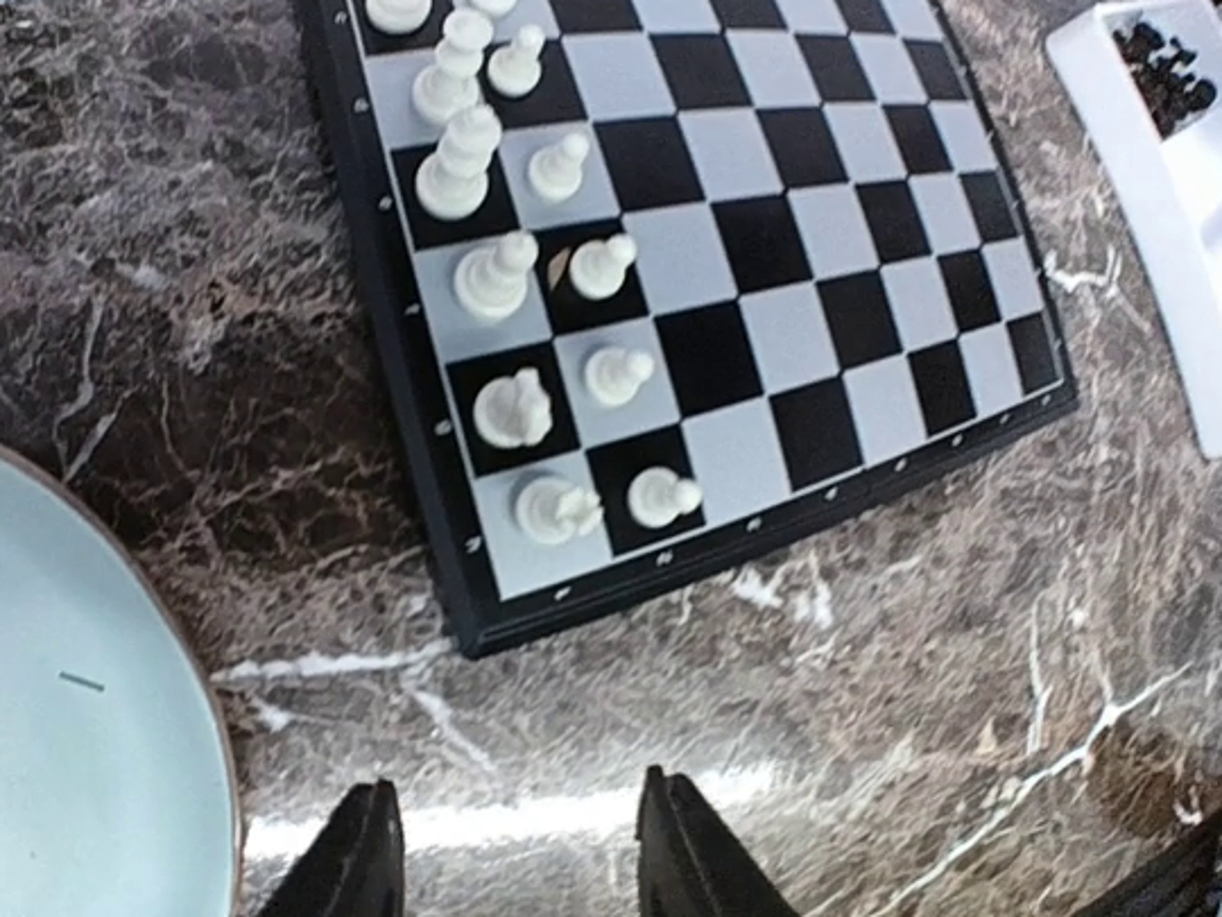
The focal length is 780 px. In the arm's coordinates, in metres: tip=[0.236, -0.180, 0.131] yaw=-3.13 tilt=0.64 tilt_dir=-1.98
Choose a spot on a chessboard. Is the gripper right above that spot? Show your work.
Chessboard: at (831, 302)
Where the gripper would land: (394, 662)
Error right in the picture ≈ 0.140 m
Error up in the picture ≈ 0.107 m
Picture right, in the arm's axes = (cos(yaw), sin(yaw)) = (cos(-3.13), sin(-3.13)) = (-1.000, -0.012)
Picture up, in the arm's axes = (-sin(yaw), cos(yaw)) = (0.012, -1.000)
Move = error right × picture right + error up × picture up = 0.140 × (-1.000, -0.012) + 0.107 × (0.012, -1.000) = (-0.139, -0.109) m
New position = tip + move = (0.236, -0.180) + (-0.139, -0.109) = (0.097, -0.289) m
Distance to move = √((-0.139)² + (-0.109)²) = 0.177 m
Lined up (within 0.02 m)? 0.177 ≥ 0.02, so no
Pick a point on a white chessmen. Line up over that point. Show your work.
White chessmen: at (510, 410)
Where the gripper would land: (394, 662)
Error right in the picture ≈ 0.026 m
Error up in the picture ≈ 0.067 m
Picture right, in the arm's axes = (cos(yaw), sin(yaw)) = (cos(-3.13), sin(-3.13)) = (-1.000, -0.012)
Picture up, in the arm's axes = (-sin(yaw), cos(yaw)) = (0.012, -1.000)
Move = error right × picture right + error up × picture up = 0.026 × (-1.000, -0.012) + 0.067 × (0.012, -1.000) = (-0.025, -0.067) m
New position = tip + move = (0.236, -0.180) + (-0.025, -0.067) = (0.211, -0.247) m
Distance to move = √((-0.025)² + (-0.067)²) = 0.072 m
Lined up before the move (within 0.02 m)? 0.072 ≥ 0.02, so no
